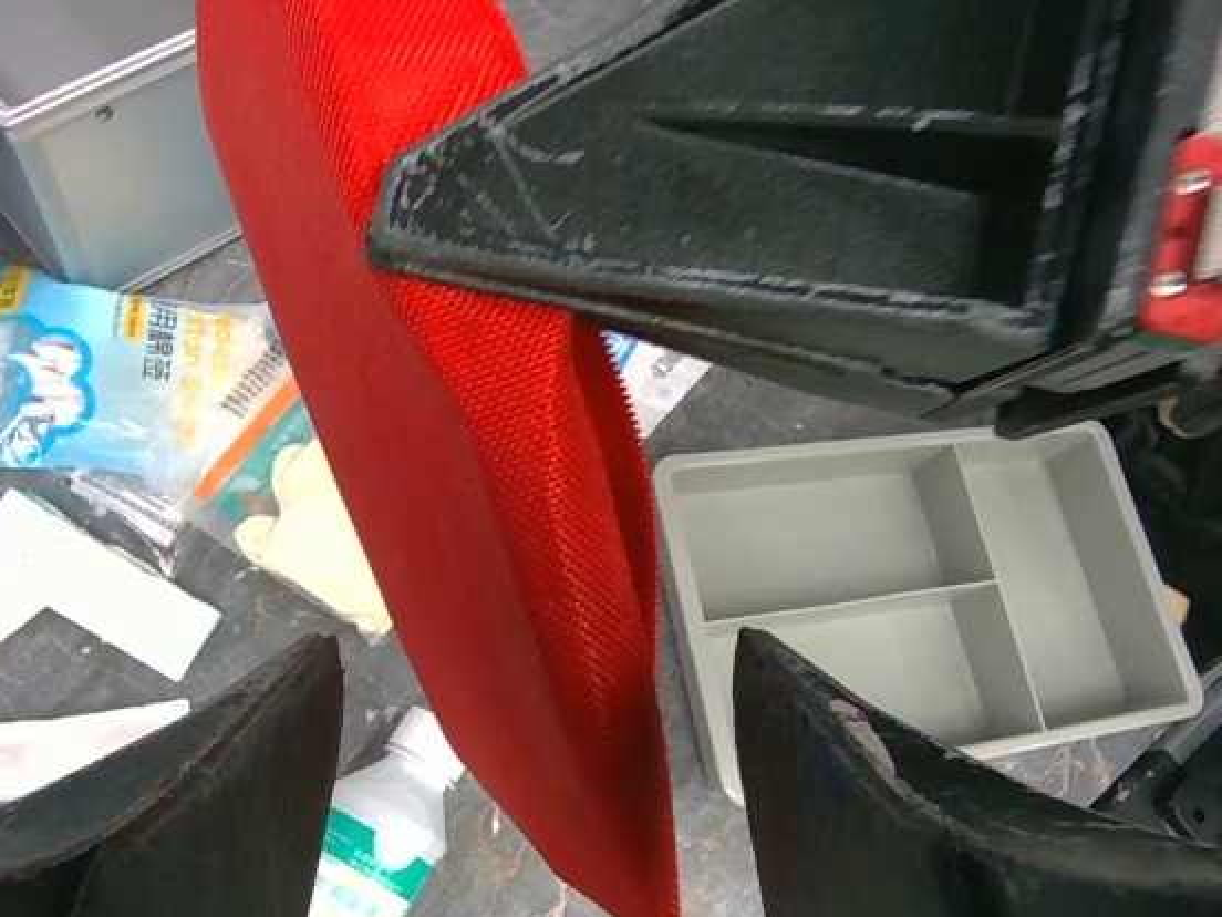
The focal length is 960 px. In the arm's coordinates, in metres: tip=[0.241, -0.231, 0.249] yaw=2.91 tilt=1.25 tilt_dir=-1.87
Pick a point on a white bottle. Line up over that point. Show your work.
White bottle: pixel (384, 842)
Spot straight below the gripper: (534, 654)
Gap right in the image ≈ -0.012 m
Gap up in the image ≈ -0.018 m
Image right, in the arm's axes = (cos(yaw), sin(yaw)) = (cos(2.91), sin(2.91)) = (-0.973, 0.230)
Image up, in the arm's axes = (-sin(yaw), cos(yaw)) = (-0.230, -0.973)
Move = gap right × image right + gap up × image up = -0.012 × (-0.973, 0.230) + (-0.018) × (-0.230, -0.973) = (0.016, 0.015) m
New position = tip + move = (0.241, -0.231) + (0.016, 0.015) = (0.257, -0.216) m
Length of the move = √(0.016² + 0.015²) = 0.022 m
Lined up to begin with (within 0.02 m)? 0.022 ≥ 0.02, so no
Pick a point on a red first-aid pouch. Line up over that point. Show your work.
Red first-aid pouch: pixel (463, 393)
Spot straight below the gripper: (534, 654)
Gap right in the image ≈ -0.016 m
Gap up in the image ≈ 0.027 m
Image right, in the arm's axes = (cos(yaw), sin(yaw)) = (cos(2.91), sin(2.91)) = (-0.973, 0.230)
Image up, in the arm's axes = (-sin(yaw), cos(yaw)) = (-0.230, -0.973)
Move = gap right × image right + gap up × image up = -0.016 × (-0.973, 0.230) + 0.027 × (-0.230, -0.973) = (0.009, -0.030) m
New position = tip + move = (0.241, -0.231) + (0.009, -0.030) = (0.250, -0.261) m
Length of the move = √(0.009² + (-0.030)²) = 0.031 m
Lined up to begin with (within 0.02 m)? 0.031 ≥ 0.02, so no
